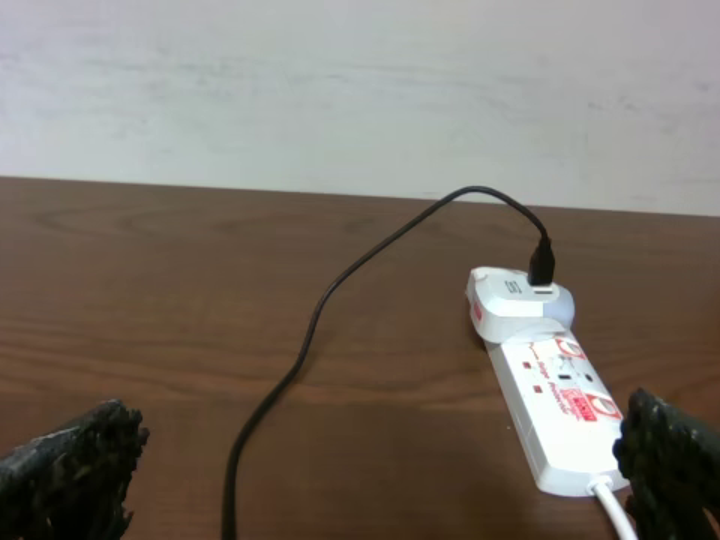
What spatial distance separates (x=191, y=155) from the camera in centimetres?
58.9

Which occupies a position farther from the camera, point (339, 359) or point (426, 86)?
point (426, 86)

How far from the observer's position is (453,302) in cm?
42.1

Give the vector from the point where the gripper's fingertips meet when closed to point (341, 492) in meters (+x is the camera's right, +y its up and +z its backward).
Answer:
(-0.011, -0.086, -0.168)

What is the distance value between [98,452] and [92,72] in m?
0.576

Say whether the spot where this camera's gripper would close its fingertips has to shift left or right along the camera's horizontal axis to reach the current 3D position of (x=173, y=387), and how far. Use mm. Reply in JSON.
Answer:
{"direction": "left", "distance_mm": 125}

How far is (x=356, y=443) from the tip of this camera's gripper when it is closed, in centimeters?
20.7

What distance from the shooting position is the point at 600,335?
400 millimetres

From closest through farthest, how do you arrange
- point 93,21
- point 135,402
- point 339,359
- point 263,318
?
point 135,402 → point 339,359 → point 263,318 → point 93,21

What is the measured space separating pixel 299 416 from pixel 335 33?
40.8 cm

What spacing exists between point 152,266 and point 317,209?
0.199m

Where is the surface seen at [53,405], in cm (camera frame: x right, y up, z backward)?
(-19.3, -8.5, -30.7)

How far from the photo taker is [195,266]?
45.3 cm

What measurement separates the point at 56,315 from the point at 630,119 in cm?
63.3

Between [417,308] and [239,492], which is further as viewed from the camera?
[417,308]

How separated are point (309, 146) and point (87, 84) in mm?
255

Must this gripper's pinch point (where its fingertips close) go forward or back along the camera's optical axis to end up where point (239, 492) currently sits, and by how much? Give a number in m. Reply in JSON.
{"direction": "forward", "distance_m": 0.166}

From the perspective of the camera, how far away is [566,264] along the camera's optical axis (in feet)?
1.634

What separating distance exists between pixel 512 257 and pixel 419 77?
0.753 ft

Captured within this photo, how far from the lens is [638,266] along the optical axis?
1.657 ft

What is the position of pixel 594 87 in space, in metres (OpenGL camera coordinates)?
(0.272, 0.211, -0.554)

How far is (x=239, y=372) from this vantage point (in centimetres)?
33.7

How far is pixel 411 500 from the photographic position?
0.260m

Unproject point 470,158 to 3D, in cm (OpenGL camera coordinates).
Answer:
(13.6, 13.8, -59.6)

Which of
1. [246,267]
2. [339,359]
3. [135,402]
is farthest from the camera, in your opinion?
[246,267]

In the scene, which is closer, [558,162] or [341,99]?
[341,99]

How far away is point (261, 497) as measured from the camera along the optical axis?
0.259 m
